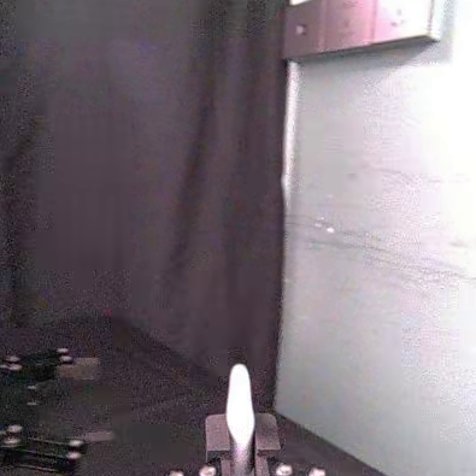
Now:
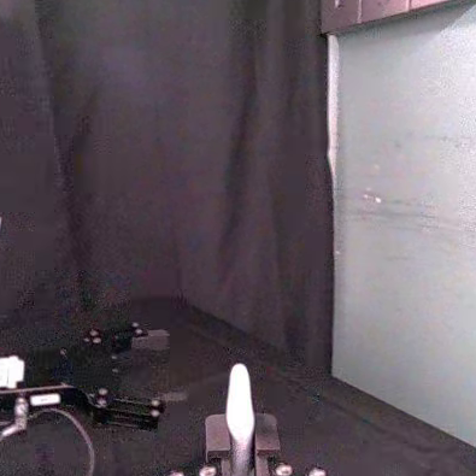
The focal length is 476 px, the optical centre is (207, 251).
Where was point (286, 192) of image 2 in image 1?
[239, 215]
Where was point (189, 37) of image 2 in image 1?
[149, 49]
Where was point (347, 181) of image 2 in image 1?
[301, 209]
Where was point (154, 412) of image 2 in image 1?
[74, 454]
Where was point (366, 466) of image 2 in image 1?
out of view
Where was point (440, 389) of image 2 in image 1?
[382, 426]
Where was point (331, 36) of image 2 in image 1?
[292, 63]
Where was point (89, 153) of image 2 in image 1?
[34, 159]
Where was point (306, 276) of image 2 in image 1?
[255, 303]
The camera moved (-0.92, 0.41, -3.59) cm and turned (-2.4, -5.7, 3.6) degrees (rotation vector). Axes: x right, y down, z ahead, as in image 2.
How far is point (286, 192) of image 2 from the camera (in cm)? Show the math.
In image 1: (239, 215)
Lens distortion: small
Without the rotation = (239, 215) rotated by (2.4, 5.7, -3.6) degrees = (284, 191)
Parallax in x = 284 − 286 = -2 px, too small to triangulate
Depth ≈ 91.9 cm
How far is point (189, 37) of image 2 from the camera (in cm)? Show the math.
In image 1: (149, 49)
Lens distortion: small
Without the rotation = (149, 49) rotated by (2.4, 5.7, -3.6) degrees = (183, 30)
Parallax in y = 30 − 37 = -7 px, too small to triangulate
Depth ≈ 81.5 cm
